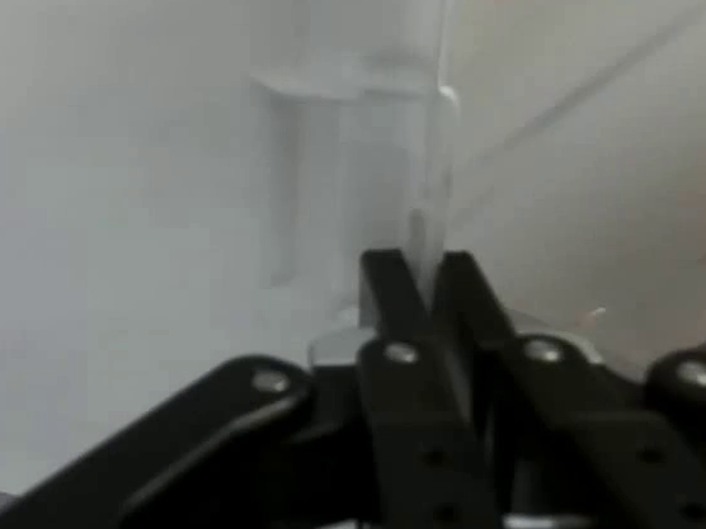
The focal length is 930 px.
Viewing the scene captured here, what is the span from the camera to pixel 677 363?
129 millimetres

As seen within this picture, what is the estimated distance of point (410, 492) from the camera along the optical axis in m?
0.095

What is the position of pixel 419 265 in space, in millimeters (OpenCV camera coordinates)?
(12, 0, 169)

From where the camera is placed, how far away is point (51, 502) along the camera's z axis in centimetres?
9.7

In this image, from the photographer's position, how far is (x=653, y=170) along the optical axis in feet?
5.147

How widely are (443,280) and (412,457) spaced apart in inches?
2.48

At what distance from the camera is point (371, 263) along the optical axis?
16.5 centimetres

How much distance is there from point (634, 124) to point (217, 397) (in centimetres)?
133.1

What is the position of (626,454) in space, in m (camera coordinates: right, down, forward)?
(0.028, 0.020, 0.103)

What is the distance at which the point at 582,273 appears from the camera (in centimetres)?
190.7

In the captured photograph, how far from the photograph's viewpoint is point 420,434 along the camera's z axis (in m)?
0.105

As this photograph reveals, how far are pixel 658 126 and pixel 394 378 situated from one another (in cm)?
137.7

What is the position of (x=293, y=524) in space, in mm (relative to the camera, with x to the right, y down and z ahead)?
(-8, 34, 126)

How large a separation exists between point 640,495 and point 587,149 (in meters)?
1.310

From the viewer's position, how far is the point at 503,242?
5.002 ft

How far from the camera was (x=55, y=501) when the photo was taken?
0.097 m
